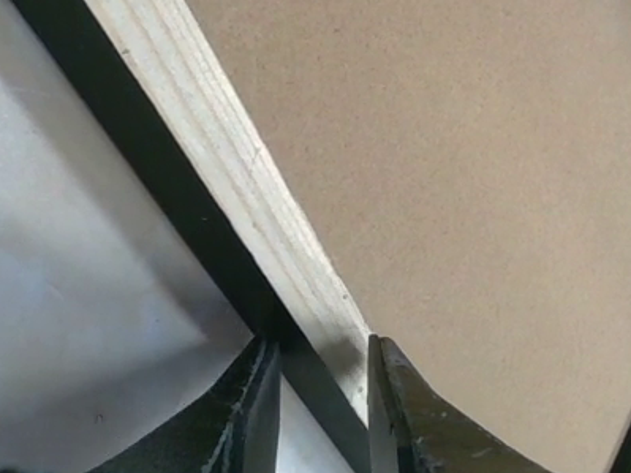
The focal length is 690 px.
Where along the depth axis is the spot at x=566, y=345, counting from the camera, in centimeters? 26.1 cm
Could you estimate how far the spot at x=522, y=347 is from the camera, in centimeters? 23.5 cm
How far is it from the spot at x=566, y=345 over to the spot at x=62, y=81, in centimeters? 21.3 cm
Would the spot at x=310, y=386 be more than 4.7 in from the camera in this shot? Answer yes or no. yes
